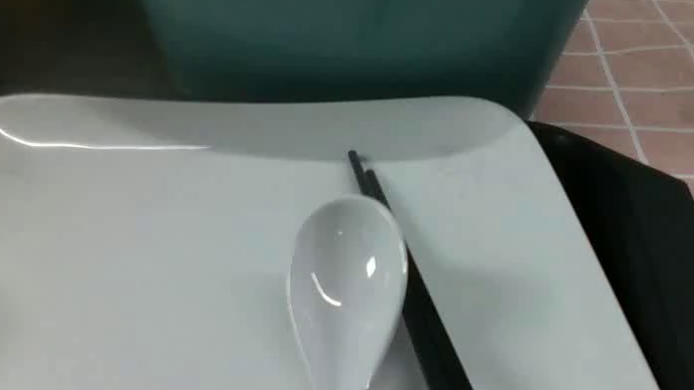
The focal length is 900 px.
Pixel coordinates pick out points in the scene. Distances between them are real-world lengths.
**Question:** The point at [588, 63] and the point at [117, 74]: distance? Round it. Reply in plain English.
**Answer:** The straight-line distance between the point at [588, 63] and the point at [117, 74] is 10 inches.

**Question:** Tell me the distance between the camera and the point at [588, 63]. Round it. Reply in plain English.
**Answer:** Seen from the camera, the point at [588, 63] lies at a depth of 19 inches.

**Question:** Tell me if the point at [117, 74] is nearer to the camera than 10 inches. Return a boolean.
**Answer:** False

**Question:** What's the camera depth reading for the point at [32, 344]? Round it. Reply in plain English.
**Answer:** The picture puts the point at [32, 344] at a depth of 12 inches.

**Question:** distance camera the point at [446, 262]
Round it. Reply in plain English.
**Answer:** The distance between the camera and the point at [446, 262] comes out to 14 inches.

**Question:** What's the depth of the point at [558, 255] in this frame? Round it. Reply in plain English.
**Answer:** The picture puts the point at [558, 255] at a depth of 14 inches.

**Question:** Let me know whether the point at [280, 263] is farther from the camera than 20 inches. Return a boolean.
**Answer:** False

